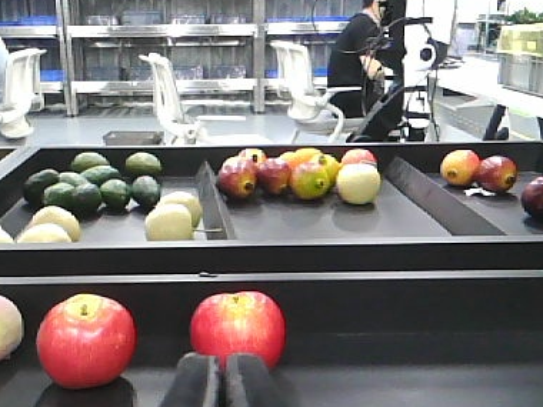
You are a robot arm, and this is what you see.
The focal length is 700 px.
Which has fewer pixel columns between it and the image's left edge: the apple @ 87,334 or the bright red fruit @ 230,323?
the apple
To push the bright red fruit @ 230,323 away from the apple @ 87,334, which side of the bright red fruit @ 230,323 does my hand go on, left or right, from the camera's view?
left
